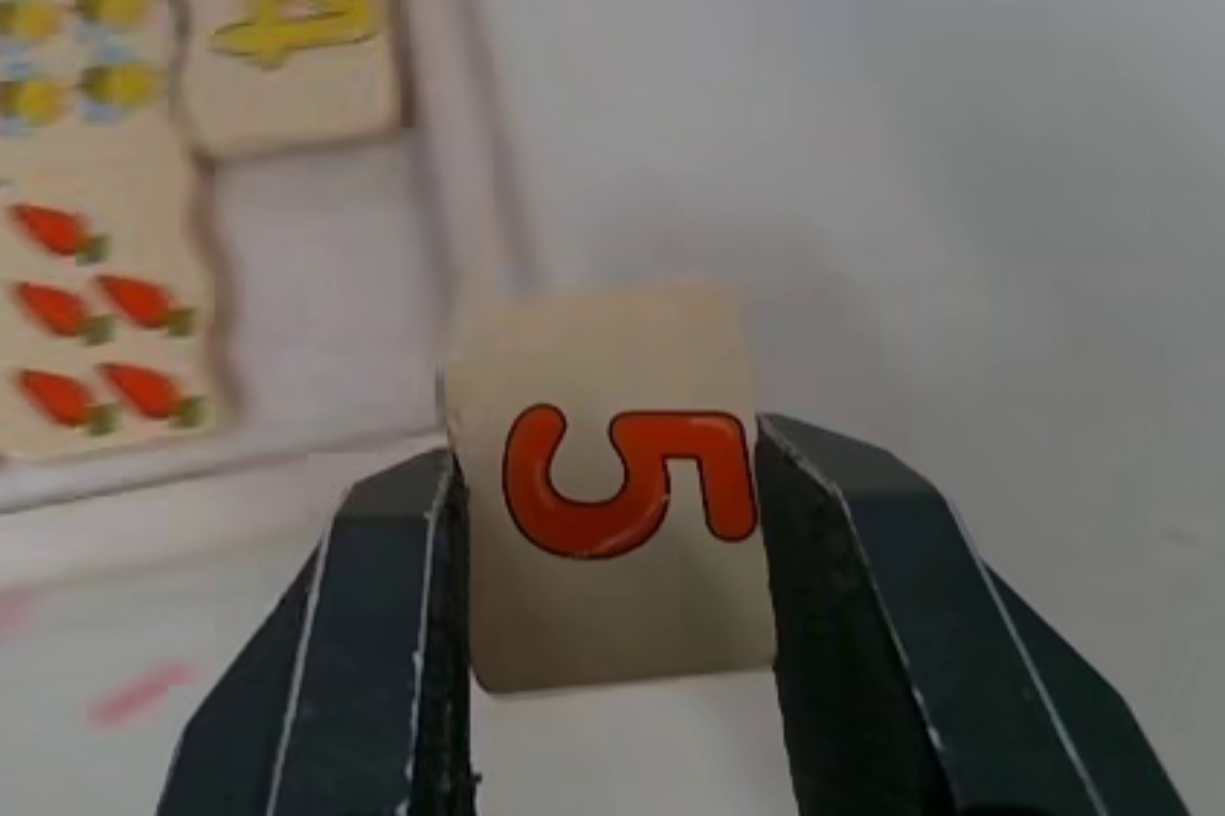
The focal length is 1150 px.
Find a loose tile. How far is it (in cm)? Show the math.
Location: (611, 477)
Opposite edges: (592, 288), (629, 681)
Apparent span = √((629 - 592)² + (681 - 288)²) = 395 px
True span ≈ 3.5 cm
Distance from the camera = focal length × true span / apparent span = 1150 × 3.5 / 395 = 10.2 cm
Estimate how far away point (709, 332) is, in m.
0.103
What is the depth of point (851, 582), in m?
0.074
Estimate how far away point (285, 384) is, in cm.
13.7
